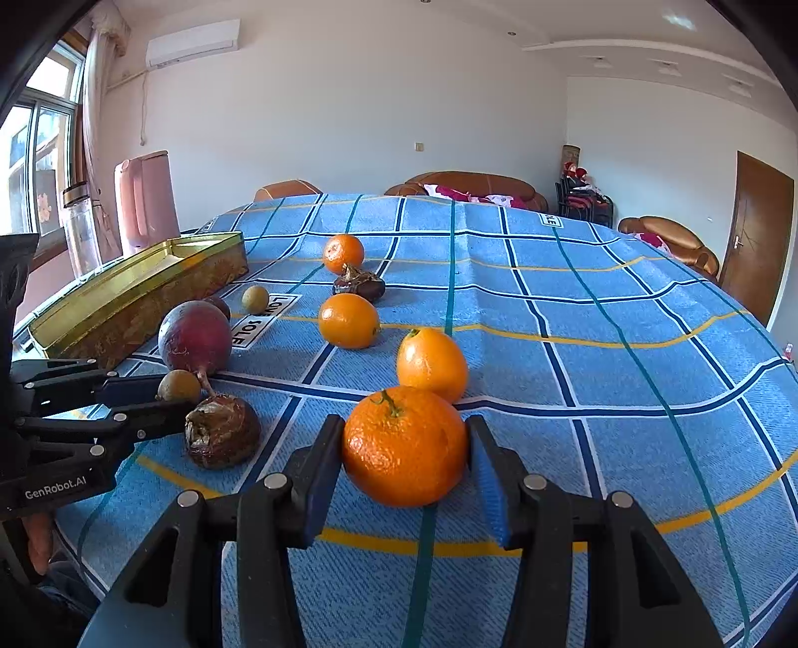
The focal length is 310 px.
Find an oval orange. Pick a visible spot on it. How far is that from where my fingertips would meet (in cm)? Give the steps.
Where the fingertips would meet: at (405, 427), depth ≈ 12.9 cm
Oval orange: at (405, 441), depth ≈ 9.3 cm
Ahead = object depth − fingertip depth = 9.3 − 12.9 = -3.6 cm
Right of the fingertips ≈ 0.0 cm
Down from the fingertips ≈ -0.5 cm
Total distance = √(ahead² + right² + down²) = √((-3.6)² + 0.0² + (-0.5)²) = 3.6 cm
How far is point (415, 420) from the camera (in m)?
0.098
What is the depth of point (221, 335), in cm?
16.4
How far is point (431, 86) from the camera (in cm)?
223.1
